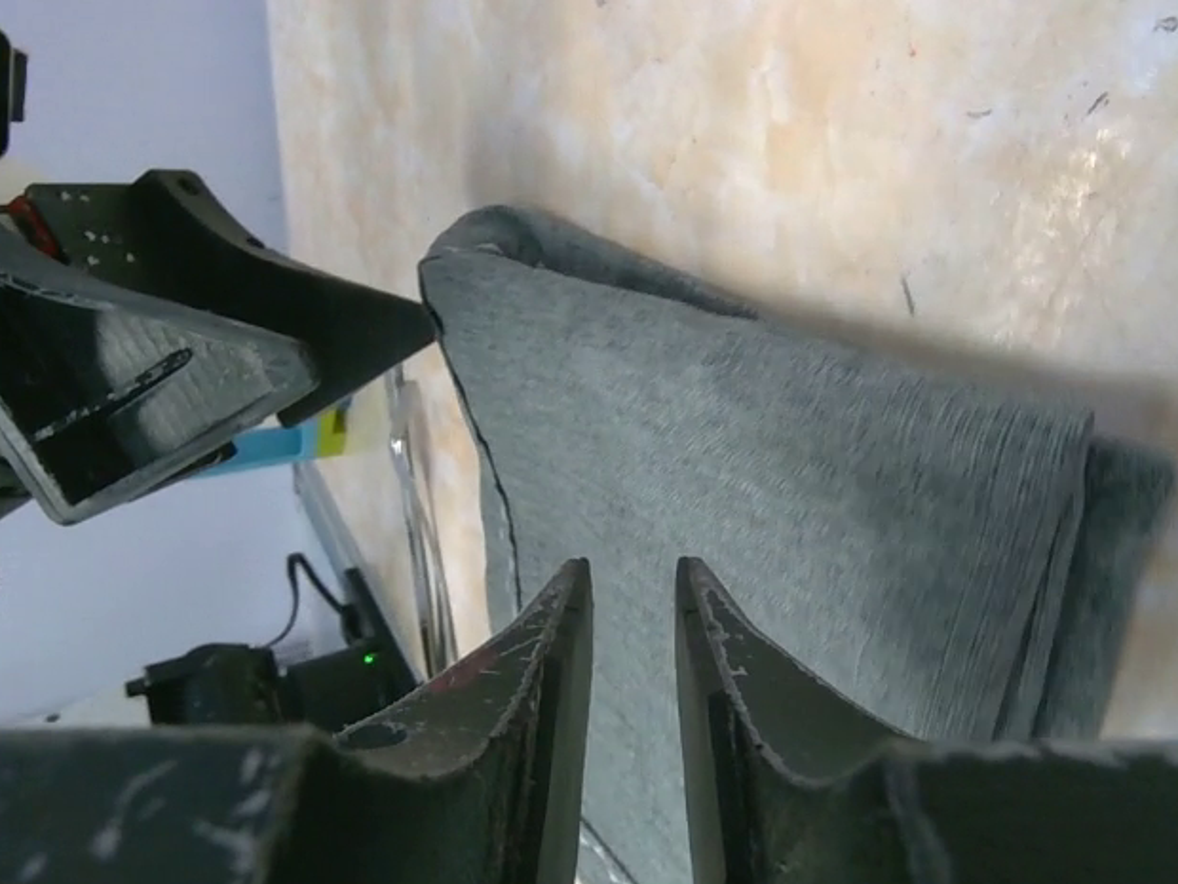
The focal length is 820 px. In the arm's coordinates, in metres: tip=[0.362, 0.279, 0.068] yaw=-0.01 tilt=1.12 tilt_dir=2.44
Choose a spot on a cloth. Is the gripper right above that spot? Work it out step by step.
Cloth: pixel (909, 512)
Going straight down, the gripper lands at: (797, 535)
Gap right in the picture ≈ 0.028 m
Gap up in the picture ≈ 0.013 m
Picture right, in the arm's axes = (cos(yaw), sin(yaw)) = (cos(-0.01), sin(-0.01)) = (1.000, -0.010)
Picture up, in the arm's axes = (-sin(yaw), cos(yaw)) = (0.010, 1.000)
Move = gap right · picture right + gap up · picture up = 0.028 · (1.000, -0.010) + 0.013 · (0.010, 1.000) = (0.028, 0.013) m
Target = tip + move = (0.362, 0.279) + (0.028, 0.013) = (0.390, 0.292) m
Distance to move = √(0.028² + 0.013²) = 0.031 m
Lined up (within 0.02 m)? 0.031 ≥ 0.02, so no
